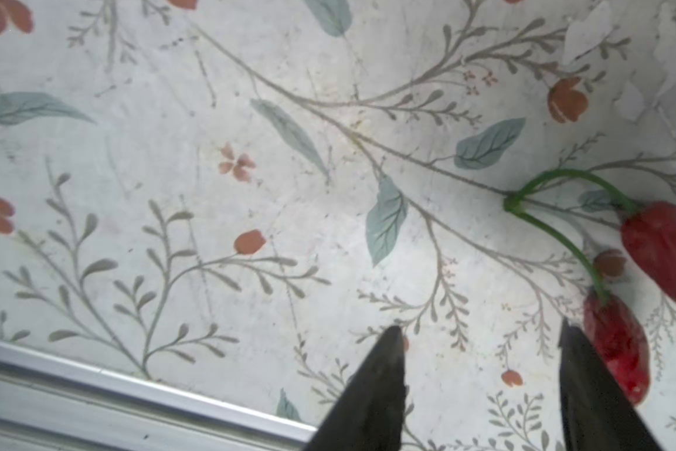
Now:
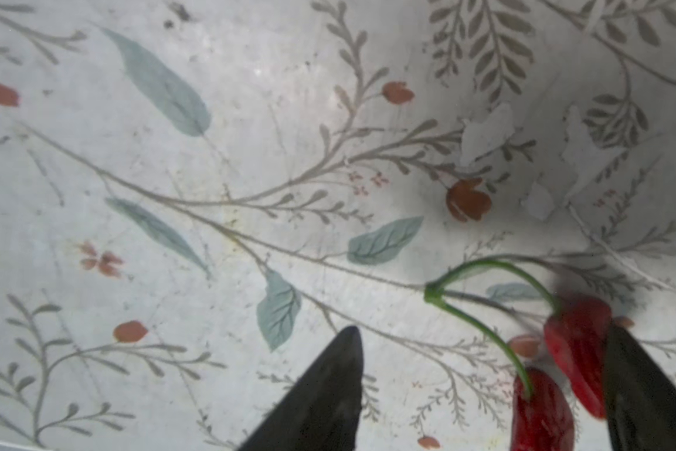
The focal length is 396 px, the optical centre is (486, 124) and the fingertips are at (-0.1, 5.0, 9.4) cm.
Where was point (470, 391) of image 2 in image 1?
[556, 315]
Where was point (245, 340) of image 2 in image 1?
[352, 253]
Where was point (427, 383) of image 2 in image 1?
[515, 305]
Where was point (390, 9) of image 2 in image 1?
out of view
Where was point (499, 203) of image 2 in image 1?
[595, 103]
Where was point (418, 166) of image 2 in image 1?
[525, 65]
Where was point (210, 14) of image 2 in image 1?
out of view
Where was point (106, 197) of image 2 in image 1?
[252, 98]
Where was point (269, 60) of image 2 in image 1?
out of view
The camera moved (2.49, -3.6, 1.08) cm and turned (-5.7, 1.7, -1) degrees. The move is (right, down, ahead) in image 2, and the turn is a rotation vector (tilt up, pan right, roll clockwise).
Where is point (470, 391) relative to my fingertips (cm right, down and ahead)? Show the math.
Same point in image 1: (556, 315)
Lens distortion: small
Corrected for the turn = (556, 315) rotated by (5.7, -1.7, 1) degrees = (538, 269)
Shift in y = 269 - 391 = -122 px
Pixels from centre = 269 - 124 = 145 px
Depth = (focal length * move down - pixels from centre * move ahead) / shift = (396 * (-3.6) - 145 * 1.08) / (-122) = (-1425.6 - 156.6) / (-122) = -1582.2 / (-122) = 13.0 cm
Right of the camera ~ -0.5 cm
Down from the camera ~ 8.2 cm
Offset = (right, down, depth) - fingertips = (-0.5, 8.2, 13.0) - (-0.1, 5.0, 9.4) = (-0.4, 3.2, 3.6) cm
Between the fingers? no
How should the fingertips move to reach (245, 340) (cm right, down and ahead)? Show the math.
Same point in image 1: (352, 253)
Lens distortion: small
Corrected for the turn = (352, 253) rotated by (5.7, -1.7, 1) degrees = (341, 209)
Shift in y = 209 - 340 = -131 px
Pixels from centre = 209 - 124 = 85 px
Depth = (focal length * move down - pixels from centre * move ahead) / shift = (396 * (-3.6) - 85 * 1.08) / (-131) = (-1425.6 - 91.8) / (-131) = -1517.4 / (-131) = 11.6 cm
Right of the camera ~ -7.0 cm
Down from the camera ~ 6.0 cm
Offset = (right, down, depth) - fingertips = (-7.0, 6.0, 11.6) - (-0.1, 5.0, 9.4) = (-6.9, 1.0, 2.2) cm
Between the fingers? no
